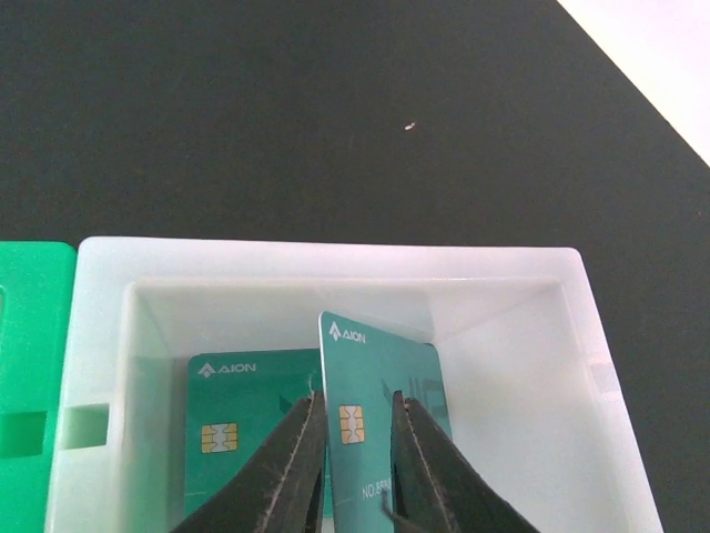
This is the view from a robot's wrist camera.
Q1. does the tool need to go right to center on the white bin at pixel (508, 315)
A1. yes

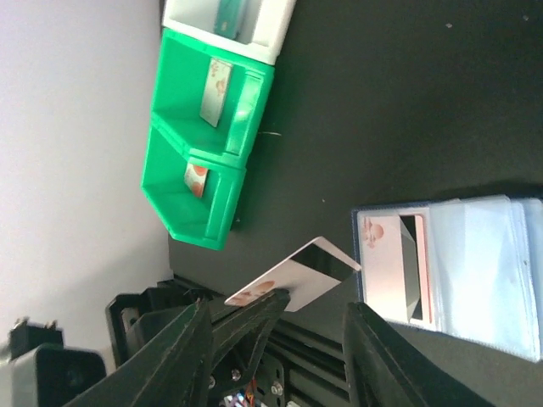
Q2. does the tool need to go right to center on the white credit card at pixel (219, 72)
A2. no

